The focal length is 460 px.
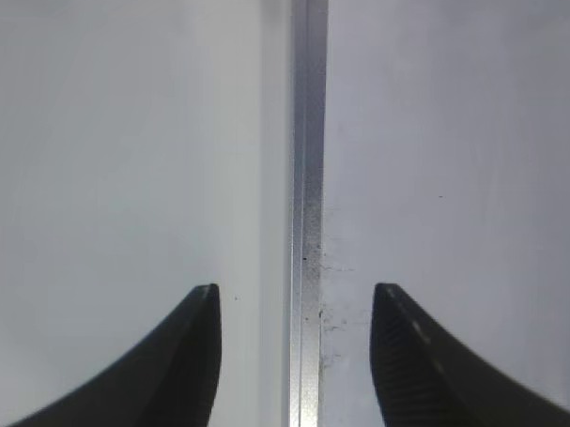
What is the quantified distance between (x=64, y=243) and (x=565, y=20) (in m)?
0.296

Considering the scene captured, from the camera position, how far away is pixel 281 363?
10.50 inches

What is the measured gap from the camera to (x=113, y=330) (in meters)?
0.258

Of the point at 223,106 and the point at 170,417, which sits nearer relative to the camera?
the point at 170,417

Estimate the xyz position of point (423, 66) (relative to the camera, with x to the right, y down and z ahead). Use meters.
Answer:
(0.075, -0.079, 0.246)

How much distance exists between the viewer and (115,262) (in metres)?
0.253

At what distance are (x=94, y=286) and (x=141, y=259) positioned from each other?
0.029 m

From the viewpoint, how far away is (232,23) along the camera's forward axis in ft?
0.782

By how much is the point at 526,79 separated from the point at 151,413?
25.8 cm

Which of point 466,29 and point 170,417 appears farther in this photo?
point 466,29

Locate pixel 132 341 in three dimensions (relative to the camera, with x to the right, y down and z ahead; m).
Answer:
(-0.084, 0.070, 0.259)

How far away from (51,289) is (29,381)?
0.053m

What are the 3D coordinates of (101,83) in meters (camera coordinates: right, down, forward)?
(-0.095, -0.068, 0.238)

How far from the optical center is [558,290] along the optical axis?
270mm

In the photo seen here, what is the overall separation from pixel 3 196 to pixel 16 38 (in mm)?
81

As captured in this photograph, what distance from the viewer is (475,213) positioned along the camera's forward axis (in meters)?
0.260

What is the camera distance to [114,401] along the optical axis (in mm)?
70

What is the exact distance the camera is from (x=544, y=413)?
6.7 cm

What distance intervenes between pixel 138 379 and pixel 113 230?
7.37 inches

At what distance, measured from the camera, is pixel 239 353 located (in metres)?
0.265

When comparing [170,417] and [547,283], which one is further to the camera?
[547,283]
